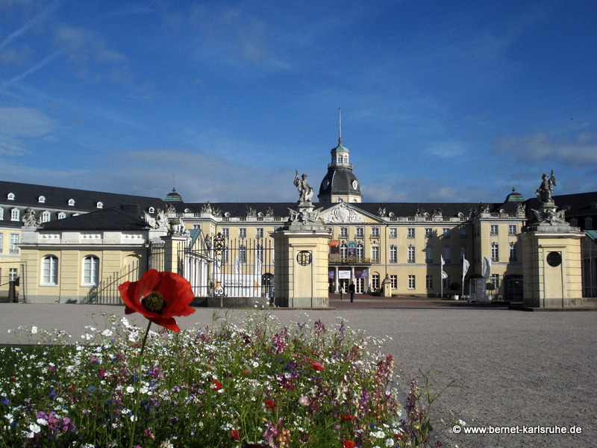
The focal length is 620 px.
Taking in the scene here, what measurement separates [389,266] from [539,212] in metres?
51.0

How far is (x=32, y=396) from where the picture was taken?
5242mm

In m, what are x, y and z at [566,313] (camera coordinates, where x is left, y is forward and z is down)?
(-9.32, 21.42, 3.10)

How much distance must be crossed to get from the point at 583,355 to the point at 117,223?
2336 centimetres

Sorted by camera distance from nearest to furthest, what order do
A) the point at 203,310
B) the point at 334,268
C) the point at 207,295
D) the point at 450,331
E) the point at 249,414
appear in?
the point at 249,414, the point at 450,331, the point at 203,310, the point at 207,295, the point at 334,268

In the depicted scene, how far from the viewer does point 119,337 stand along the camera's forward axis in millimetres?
7949

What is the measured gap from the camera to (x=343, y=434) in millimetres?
4523

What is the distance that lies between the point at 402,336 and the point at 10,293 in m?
22.5

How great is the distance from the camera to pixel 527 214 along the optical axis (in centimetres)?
7306

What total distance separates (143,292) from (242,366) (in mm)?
3591

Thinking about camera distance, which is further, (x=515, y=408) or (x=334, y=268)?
(x=334, y=268)

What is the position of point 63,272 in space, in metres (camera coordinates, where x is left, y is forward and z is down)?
(10.84, 28.47, 2.22)

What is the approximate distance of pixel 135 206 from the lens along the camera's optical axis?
127ft

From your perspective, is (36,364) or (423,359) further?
(423,359)

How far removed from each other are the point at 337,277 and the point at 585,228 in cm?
2707

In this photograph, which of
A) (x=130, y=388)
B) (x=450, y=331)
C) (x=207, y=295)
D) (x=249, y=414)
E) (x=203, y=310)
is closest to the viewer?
(x=130, y=388)

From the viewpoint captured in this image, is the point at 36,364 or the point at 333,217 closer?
the point at 36,364

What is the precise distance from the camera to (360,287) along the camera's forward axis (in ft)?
241

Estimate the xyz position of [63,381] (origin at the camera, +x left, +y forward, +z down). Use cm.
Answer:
(214, 563, 144)

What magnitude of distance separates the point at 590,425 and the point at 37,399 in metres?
5.07

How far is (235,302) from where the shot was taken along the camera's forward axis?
23.3m

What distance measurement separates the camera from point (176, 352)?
23.7ft

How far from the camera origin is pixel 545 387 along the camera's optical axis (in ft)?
25.3
